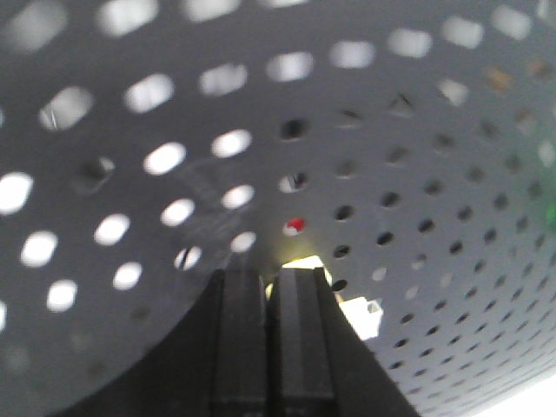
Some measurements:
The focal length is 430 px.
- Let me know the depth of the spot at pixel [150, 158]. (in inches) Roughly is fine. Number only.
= 4
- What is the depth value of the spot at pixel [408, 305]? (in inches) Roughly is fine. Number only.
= 7
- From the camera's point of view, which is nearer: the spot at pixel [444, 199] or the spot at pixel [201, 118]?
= spot at pixel [201, 118]
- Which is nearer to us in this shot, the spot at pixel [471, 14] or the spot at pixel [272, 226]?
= spot at pixel [471, 14]
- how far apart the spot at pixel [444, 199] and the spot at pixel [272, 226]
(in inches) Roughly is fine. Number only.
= 2
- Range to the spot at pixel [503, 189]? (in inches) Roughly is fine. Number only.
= 6
